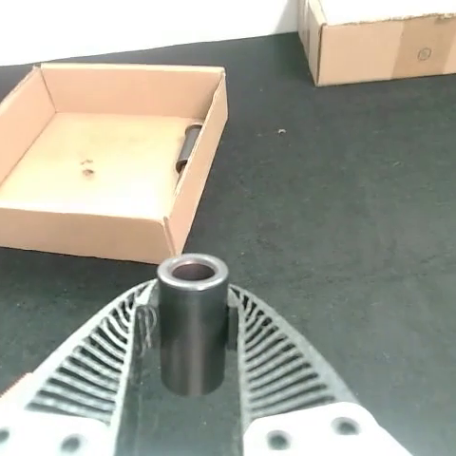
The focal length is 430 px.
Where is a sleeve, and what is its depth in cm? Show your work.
Position in the image: (190, 345)
Edges: (192, 253), (195, 396)
Apparent size = √((195 − 192)² + (396 − 253)²) = 143 px
Physical size ≈ 4.1 cm
Distance = focal length × physical size / apparent size = 430 × 4.1 / 143 = 12.3 cm
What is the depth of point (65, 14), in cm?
43.2
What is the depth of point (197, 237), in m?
0.274
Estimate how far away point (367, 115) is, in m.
0.334
